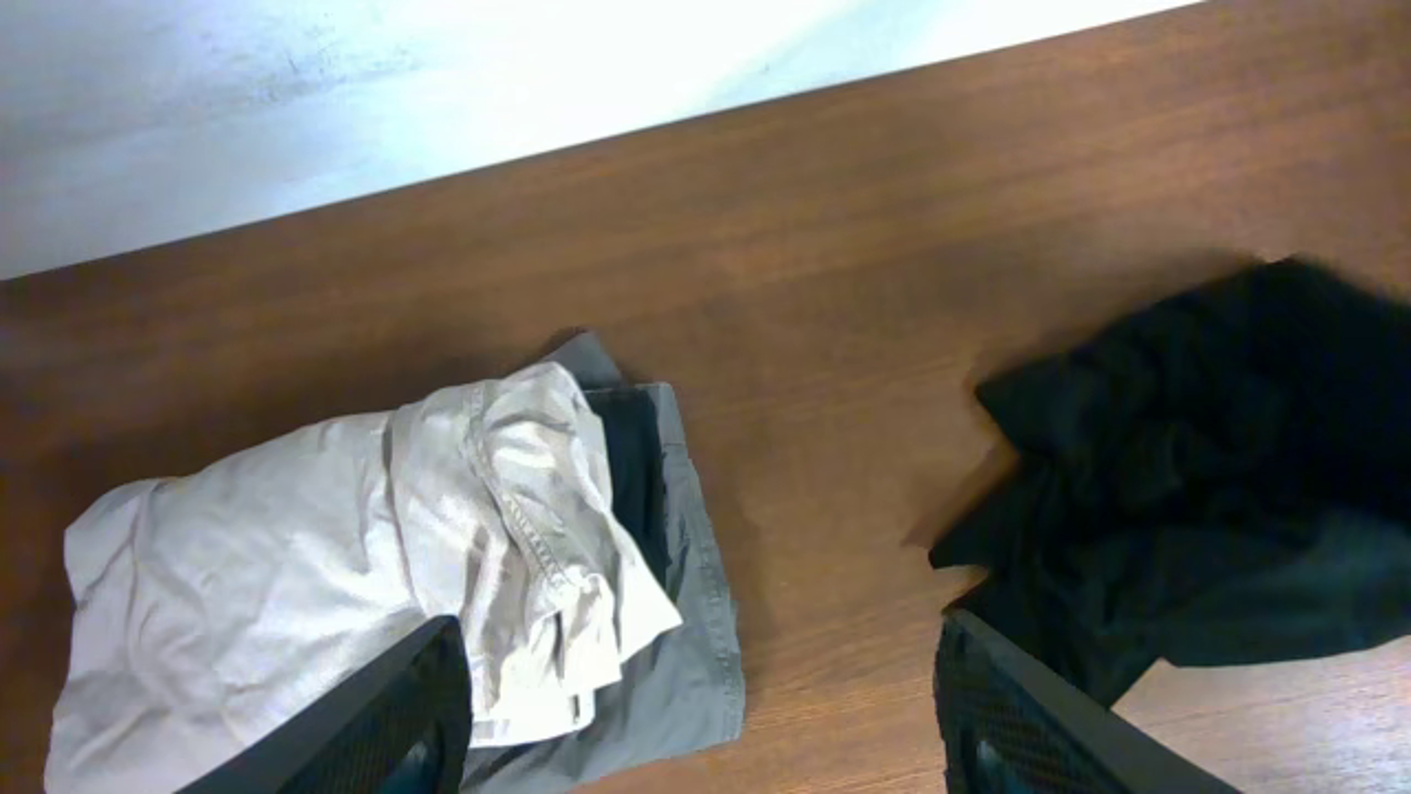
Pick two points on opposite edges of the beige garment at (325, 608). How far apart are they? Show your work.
True size ≈ 30.2 cm
Endpoints: (70, 677), (624, 529)
Apparent size = √((624 − 70)² + (677 − 529)²) = 573 px
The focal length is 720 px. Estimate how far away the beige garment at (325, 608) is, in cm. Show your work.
Depth = focal length × true size ÷ apparent size = 720 × 30.2 ÷ 573 = 37.9 cm
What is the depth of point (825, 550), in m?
0.475
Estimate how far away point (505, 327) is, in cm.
52.8
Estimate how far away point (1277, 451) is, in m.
0.462
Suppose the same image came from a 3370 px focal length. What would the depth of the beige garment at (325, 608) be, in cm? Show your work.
Depth = focal length × true size ÷ apparent size = 3370 × 30.2 ÷ 573 = 177.6 cm
